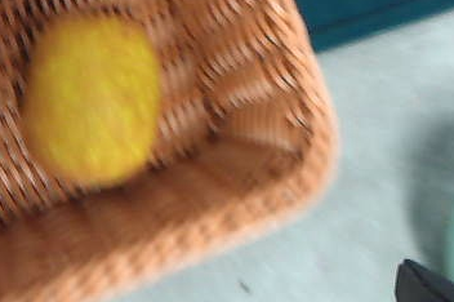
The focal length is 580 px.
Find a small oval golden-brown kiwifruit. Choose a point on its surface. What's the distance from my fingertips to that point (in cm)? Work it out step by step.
Where the fingertips would meet: pixel (187, 279), depth ≈ 12.3 cm
Small oval golden-brown kiwifruit: pixel (93, 100), depth ≈ 23.1 cm
Ahead = object depth - fingertip depth = 23.1 - 12.3 = 10.8 cm
Right of the fingertips ≈ -3.6 cm
Down from the fingertips ≈ -4.5 cm
Total distance = √(ahead² + right² + down²) = √(10.8² + (-3.6)² + (-4.5)²) = 12.2 cm
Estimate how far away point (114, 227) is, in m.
0.240
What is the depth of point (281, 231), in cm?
30.3
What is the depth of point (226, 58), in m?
0.267
